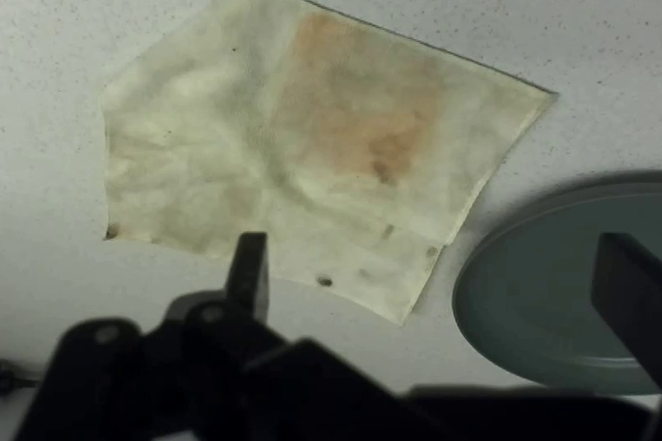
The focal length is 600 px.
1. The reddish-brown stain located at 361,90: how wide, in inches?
4.1 in
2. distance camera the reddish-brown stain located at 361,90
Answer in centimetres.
40.5 cm
